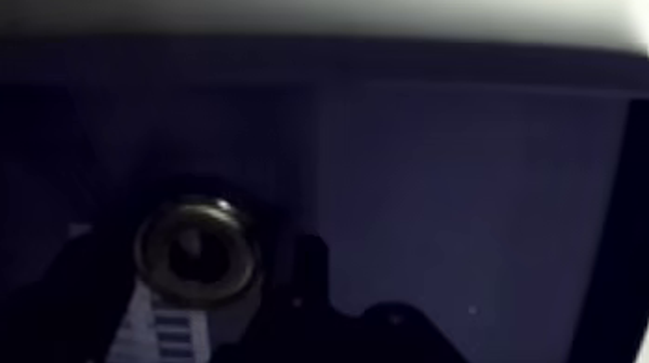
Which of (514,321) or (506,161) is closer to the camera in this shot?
(506,161)

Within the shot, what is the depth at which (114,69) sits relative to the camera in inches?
5.83

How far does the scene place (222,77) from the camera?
5.70 inches

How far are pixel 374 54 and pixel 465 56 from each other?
0.067 ft

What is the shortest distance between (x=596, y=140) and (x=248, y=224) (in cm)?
9.0

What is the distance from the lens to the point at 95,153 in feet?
0.571

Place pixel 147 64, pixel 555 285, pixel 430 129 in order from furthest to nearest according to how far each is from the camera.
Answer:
pixel 555 285
pixel 430 129
pixel 147 64

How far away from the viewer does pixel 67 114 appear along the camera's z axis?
169mm

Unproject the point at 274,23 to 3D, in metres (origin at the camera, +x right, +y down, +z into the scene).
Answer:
(-0.012, -0.037, 0.165)

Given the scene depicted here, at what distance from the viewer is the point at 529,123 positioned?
0.560 feet

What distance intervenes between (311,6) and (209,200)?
0.173 feet

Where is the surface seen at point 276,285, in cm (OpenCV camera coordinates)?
(-1.0, 2.1, 14.1)

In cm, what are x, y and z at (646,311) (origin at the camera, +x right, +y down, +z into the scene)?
(8.2, 3.3, 16.7)

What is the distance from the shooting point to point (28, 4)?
161 millimetres

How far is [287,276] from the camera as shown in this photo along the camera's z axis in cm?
14.9

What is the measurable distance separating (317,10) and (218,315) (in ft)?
0.290

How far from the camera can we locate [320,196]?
0.180 meters

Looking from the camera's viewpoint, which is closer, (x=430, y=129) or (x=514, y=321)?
(x=430, y=129)

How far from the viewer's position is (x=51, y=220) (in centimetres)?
18.2

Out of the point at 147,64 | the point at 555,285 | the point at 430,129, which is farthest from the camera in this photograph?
the point at 555,285

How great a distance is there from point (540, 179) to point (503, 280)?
0.104 ft
